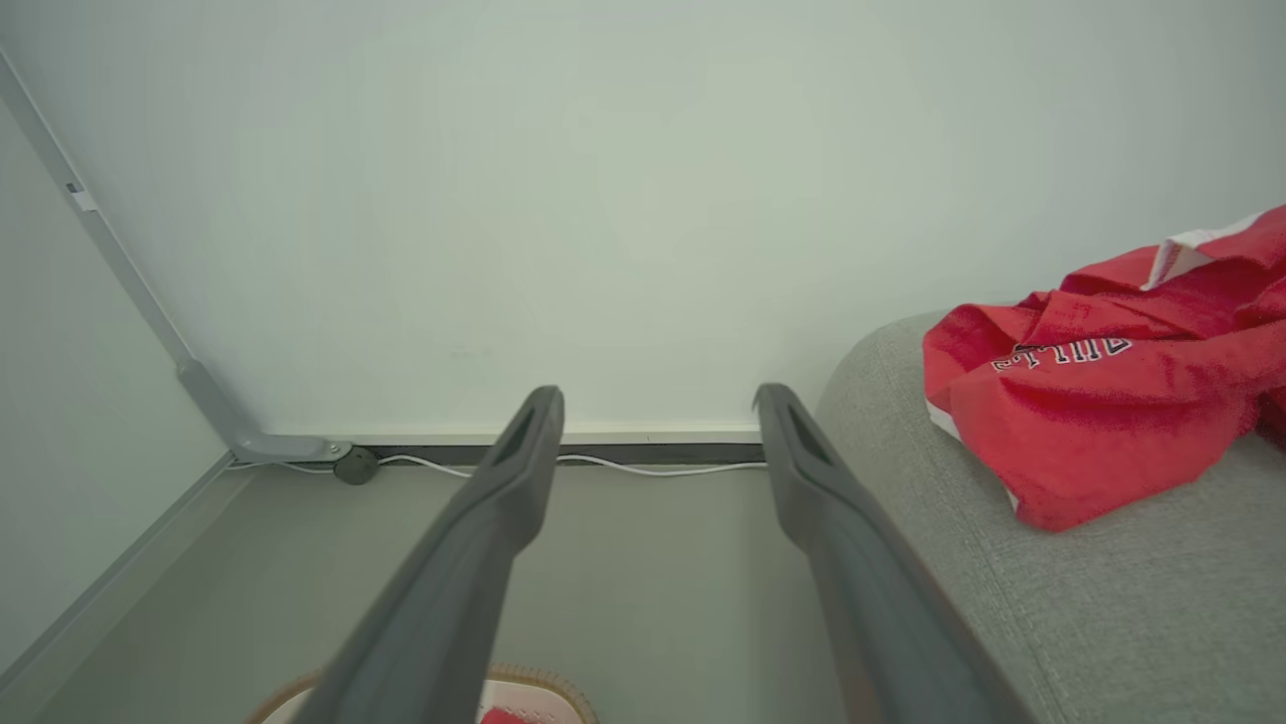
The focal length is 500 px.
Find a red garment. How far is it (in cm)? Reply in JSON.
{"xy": [1100, 383], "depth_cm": 19.0}
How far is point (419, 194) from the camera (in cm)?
50.4
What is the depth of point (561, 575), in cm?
54.4
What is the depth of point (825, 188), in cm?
46.1
